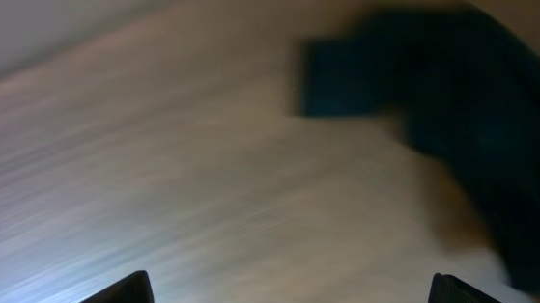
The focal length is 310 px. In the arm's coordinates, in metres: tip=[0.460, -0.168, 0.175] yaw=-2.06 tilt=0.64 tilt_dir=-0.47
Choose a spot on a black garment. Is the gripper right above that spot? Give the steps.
Black garment: at (507, 116)
Going straight down, the gripper lands at: (300, 256)
Gap right in the image ~ 0.164 m
Gap up in the image ~ 0.111 m
Image right, in the arm's axes = (cos(yaw), sin(yaw)) = (cos(-2.06), sin(-2.06)) = (-0.470, -0.883)
Image up, in the arm's axes = (-sin(yaw), cos(yaw)) = (0.883, -0.470)
Move = gap right * image right + gap up * image up = 0.164 * (-0.470, -0.883) + 0.111 * (0.883, -0.470) = (0.021, -0.197) m
Goal = tip + move = (0.460, -0.168) + (0.021, -0.197) = (0.481, -0.365) m
Distance to move = sqrt(0.021**2 + (-0.197)**2) = 0.198 m
Lined up (within 0.02 m)? 0.198 >= 0.02, so no
